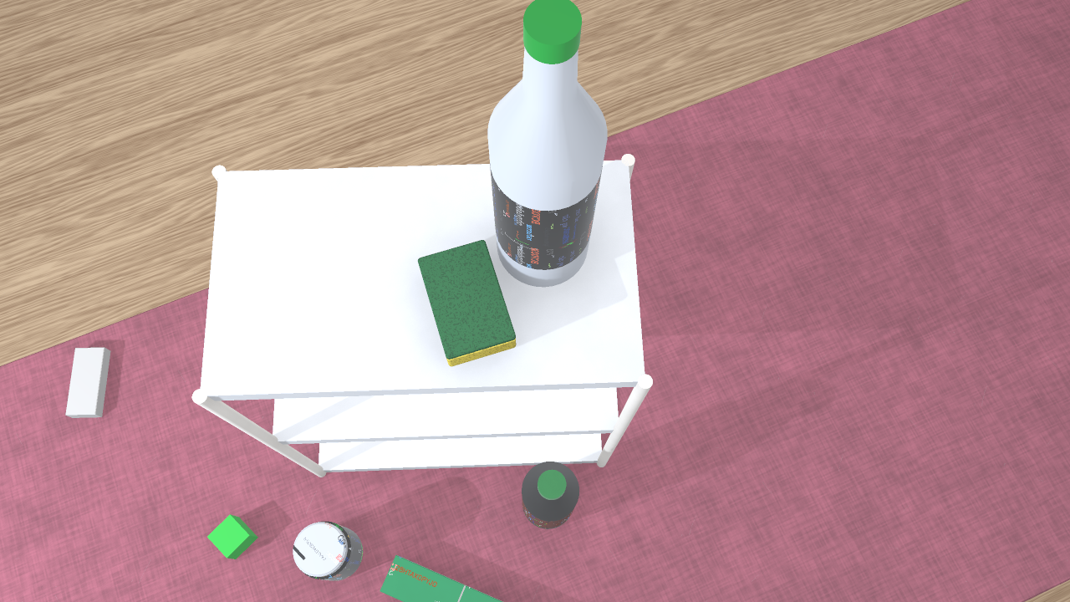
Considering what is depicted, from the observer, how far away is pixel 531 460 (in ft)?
3.605

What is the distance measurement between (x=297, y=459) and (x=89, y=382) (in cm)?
34.3

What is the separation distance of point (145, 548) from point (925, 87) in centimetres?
122.8

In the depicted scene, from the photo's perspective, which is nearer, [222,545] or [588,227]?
[588,227]

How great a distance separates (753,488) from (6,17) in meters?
2.175

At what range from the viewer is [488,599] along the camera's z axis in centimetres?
102.8

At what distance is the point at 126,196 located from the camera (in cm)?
207.9

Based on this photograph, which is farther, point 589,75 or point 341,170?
point 589,75

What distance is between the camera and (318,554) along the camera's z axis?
3.211 ft

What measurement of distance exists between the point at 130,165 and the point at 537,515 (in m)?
1.588

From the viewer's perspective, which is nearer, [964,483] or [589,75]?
[964,483]

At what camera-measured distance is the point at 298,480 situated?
1.106m

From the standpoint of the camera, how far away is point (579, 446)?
110.5 centimetres

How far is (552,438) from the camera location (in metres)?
1.108

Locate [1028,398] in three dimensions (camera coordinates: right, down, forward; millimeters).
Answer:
(638, 126, 1148)

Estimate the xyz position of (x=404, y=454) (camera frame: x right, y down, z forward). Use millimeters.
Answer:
(-162, 190, 1100)

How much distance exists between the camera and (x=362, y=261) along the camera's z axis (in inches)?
28.84
